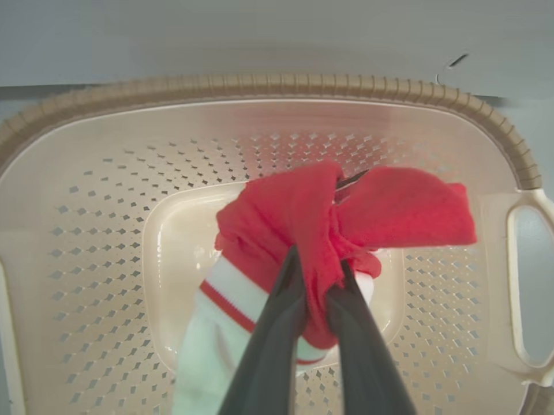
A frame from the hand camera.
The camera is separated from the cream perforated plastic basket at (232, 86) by 10.8 cm.
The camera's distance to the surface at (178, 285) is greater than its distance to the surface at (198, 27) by 9.5 cm.
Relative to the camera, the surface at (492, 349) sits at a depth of 12.9 cm.
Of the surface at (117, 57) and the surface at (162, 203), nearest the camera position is the surface at (117, 57).
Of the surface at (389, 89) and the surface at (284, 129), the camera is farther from the surface at (284, 129).
